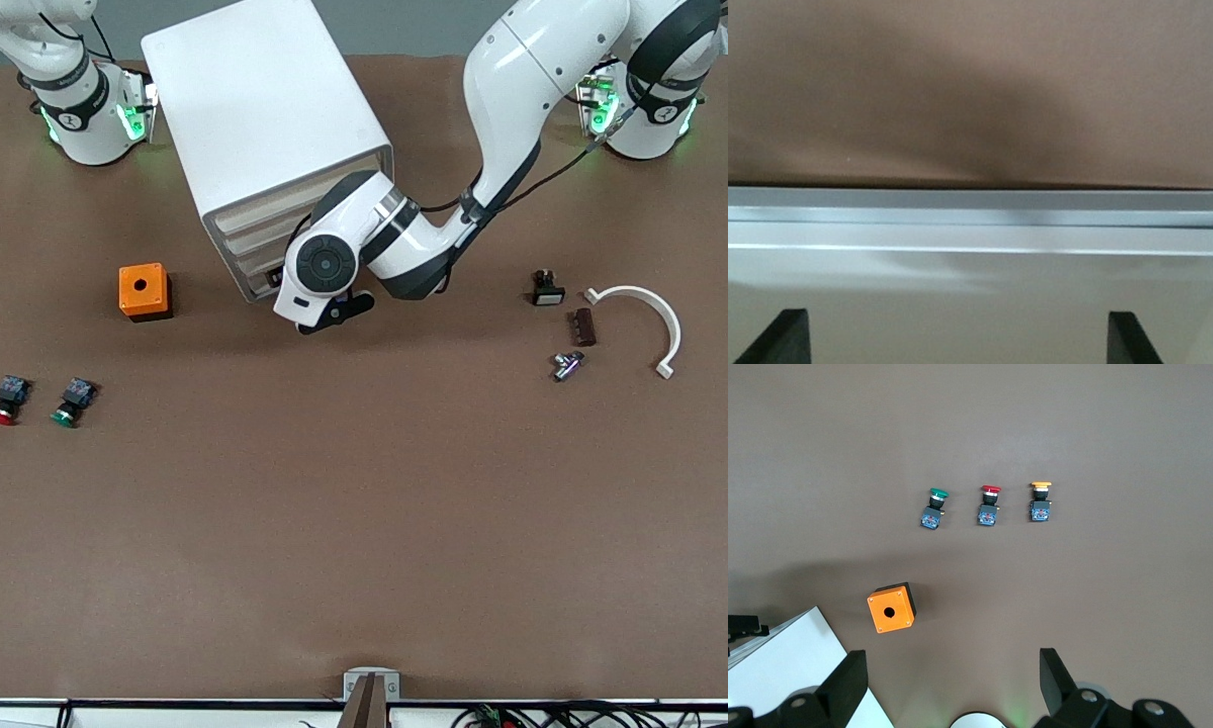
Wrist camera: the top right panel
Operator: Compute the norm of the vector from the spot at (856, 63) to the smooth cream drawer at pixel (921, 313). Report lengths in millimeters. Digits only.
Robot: 114
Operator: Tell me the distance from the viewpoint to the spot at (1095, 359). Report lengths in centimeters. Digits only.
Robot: 24.8
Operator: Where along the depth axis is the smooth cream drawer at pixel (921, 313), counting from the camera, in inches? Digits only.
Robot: 8.9
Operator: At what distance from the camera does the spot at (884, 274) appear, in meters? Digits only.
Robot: 0.208
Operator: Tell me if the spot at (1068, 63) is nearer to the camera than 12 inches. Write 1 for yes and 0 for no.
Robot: 1
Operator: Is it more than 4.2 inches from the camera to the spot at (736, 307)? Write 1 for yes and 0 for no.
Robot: 1
